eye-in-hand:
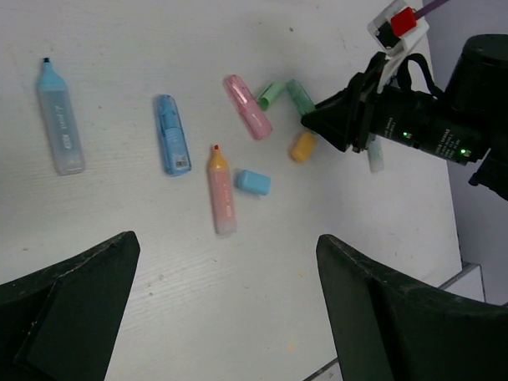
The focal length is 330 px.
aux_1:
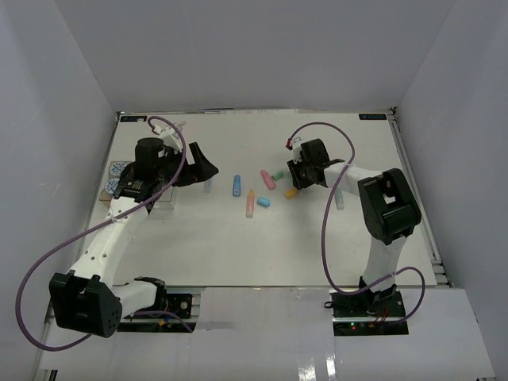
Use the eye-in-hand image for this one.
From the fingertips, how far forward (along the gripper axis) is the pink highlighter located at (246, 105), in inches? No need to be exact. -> 10 inches
